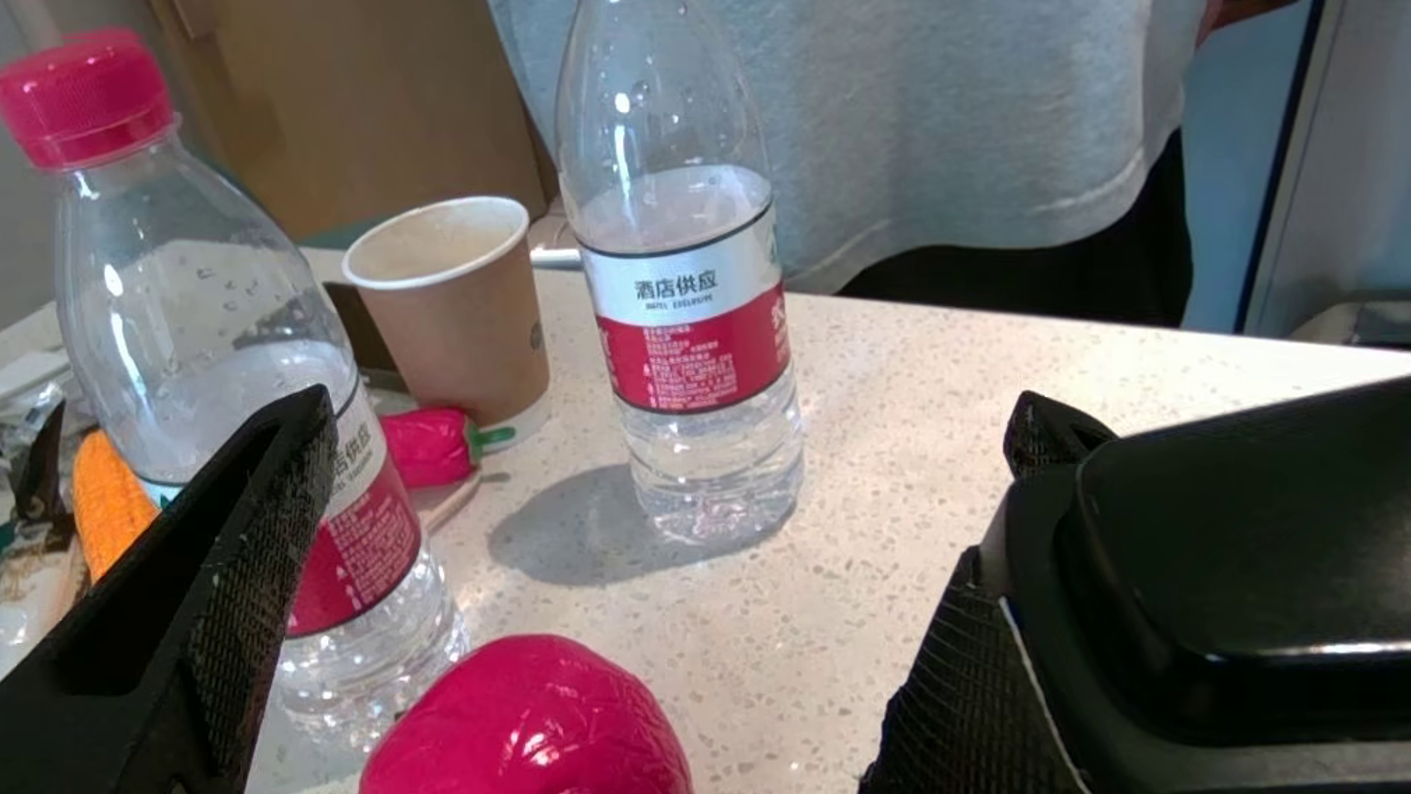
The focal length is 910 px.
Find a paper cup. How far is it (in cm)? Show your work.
Pixel: (457, 306)
Opposite edges: (380, 334), (540, 313)
Span in pixels = √((540 - 380)² + (334 - 313)²) = 161 px
Actual span ≈ 6.7 cm
Distance = focal length · actual span / span in pixels = 910 · 6.7 / 161 = 37.9 cm
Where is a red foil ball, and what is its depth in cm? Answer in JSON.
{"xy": [525, 786], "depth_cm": 19.4}
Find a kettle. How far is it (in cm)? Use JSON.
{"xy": [1281, 578], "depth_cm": 7.0}
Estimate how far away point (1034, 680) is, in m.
0.074
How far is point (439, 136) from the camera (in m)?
2.622
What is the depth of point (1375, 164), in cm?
124.6
